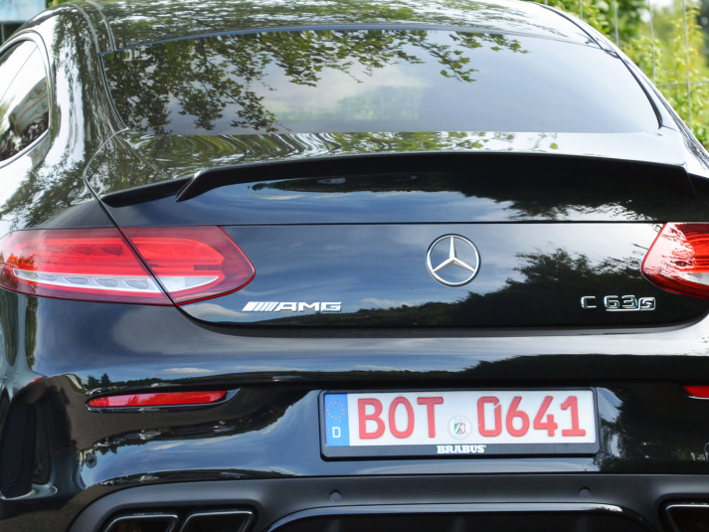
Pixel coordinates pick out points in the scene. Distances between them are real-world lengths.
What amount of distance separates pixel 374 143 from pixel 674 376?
78 cm

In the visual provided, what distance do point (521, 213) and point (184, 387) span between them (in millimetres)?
773

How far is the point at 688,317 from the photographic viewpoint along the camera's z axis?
3.21m

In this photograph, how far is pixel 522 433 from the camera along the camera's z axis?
10.2 feet

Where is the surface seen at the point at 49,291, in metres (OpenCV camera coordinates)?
(-0.61, 0.05, 3.12)

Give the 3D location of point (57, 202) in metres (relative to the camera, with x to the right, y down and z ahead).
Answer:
(-0.62, -0.13, 3.24)

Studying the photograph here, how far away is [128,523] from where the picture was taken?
3.10m

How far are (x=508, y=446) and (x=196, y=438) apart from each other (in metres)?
0.62

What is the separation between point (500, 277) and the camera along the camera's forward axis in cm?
313

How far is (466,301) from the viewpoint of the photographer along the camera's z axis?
3.11 m

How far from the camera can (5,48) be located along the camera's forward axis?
15.3ft

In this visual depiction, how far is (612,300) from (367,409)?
552 millimetres

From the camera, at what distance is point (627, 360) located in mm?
3132

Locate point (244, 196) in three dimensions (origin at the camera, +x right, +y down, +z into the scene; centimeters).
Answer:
(-22, -14, 312)

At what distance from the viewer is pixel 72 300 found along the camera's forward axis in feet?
10.1

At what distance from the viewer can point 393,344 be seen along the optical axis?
3076 mm

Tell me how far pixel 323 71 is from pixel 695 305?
1.05 m

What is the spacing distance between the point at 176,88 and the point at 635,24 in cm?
1053

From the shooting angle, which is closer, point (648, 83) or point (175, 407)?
point (175, 407)

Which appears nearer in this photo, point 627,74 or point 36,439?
point 36,439

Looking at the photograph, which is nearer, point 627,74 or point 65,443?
point 65,443
